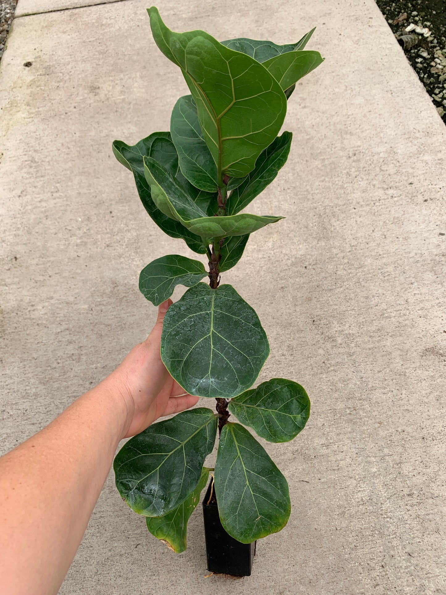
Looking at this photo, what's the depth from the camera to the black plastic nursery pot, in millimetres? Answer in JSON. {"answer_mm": 979}
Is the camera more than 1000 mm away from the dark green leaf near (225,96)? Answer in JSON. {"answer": false}
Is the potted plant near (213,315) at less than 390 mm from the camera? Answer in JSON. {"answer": false}
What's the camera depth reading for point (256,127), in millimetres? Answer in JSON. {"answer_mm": 606}
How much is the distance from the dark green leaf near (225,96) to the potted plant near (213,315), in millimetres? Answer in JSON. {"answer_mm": 228}
